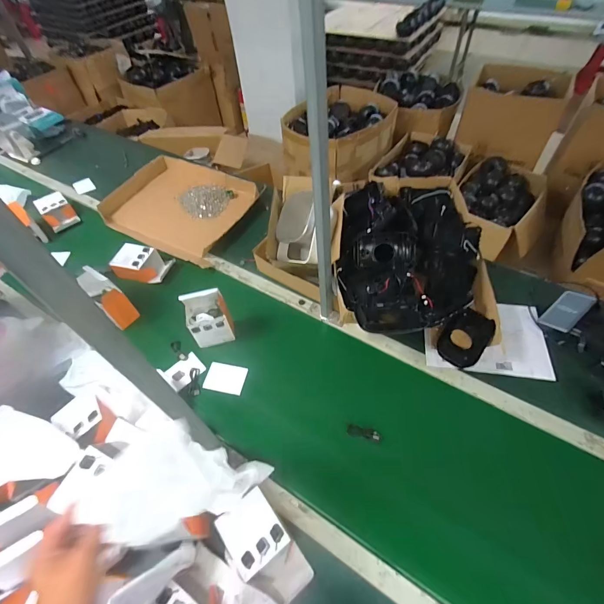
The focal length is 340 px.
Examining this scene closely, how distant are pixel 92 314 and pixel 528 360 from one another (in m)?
0.925

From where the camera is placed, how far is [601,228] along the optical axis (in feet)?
5.002

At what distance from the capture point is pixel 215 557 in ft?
2.027

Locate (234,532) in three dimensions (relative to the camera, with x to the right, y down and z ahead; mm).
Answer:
(-119, 409, 599)

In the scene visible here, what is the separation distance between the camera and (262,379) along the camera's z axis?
85.3 cm

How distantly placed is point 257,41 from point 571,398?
2735 mm

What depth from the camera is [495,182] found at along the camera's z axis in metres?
1.773

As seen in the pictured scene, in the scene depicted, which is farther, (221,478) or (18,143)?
(18,143)

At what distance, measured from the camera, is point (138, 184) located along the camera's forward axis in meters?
1.297

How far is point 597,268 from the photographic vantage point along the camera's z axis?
1.387m

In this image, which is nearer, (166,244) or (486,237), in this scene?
(166,244)

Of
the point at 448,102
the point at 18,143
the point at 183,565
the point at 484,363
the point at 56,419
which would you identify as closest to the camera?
the point at 183,565

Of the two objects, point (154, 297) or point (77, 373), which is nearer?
point (77, 373)

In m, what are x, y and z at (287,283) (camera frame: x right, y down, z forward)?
(-0.045, -0.054, 1.004)

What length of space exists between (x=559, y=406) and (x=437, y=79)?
84.06 inches

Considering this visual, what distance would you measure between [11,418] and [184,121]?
2414mm

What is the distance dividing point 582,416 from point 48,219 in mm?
1681

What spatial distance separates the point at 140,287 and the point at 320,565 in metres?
0.861

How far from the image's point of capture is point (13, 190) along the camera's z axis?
124.1 centimetres

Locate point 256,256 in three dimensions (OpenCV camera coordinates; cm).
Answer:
(-13.6, -13.5, 100.4)

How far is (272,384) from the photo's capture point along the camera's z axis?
84.3 centimetres

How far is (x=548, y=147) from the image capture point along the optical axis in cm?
206.8

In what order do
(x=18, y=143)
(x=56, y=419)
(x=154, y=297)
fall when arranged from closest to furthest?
(x=56, y=419) → (x=154, y=297) → (x=18, y=143)
